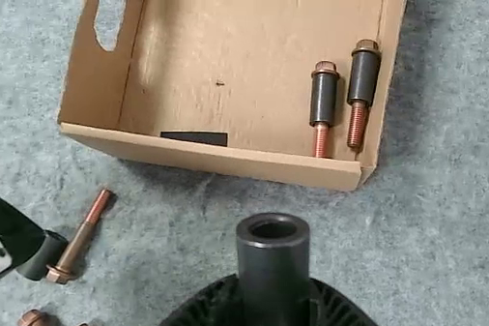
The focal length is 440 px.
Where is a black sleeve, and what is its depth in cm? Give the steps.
Pixel: (273, 261)
Endpoints: (239, 286), (307, 286)
Apparent size = 307 - 239 = 68 px
Physical size ≈ 2.0 cm
Distance = focal length * physical size / apparent size = 440 * 2.0 / 68 = 12.9 cm
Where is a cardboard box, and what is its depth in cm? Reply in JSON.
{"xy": [231, 160], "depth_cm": 26.5}
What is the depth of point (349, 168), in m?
0.25
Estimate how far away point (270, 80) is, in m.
0.33
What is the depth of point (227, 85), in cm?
33.1
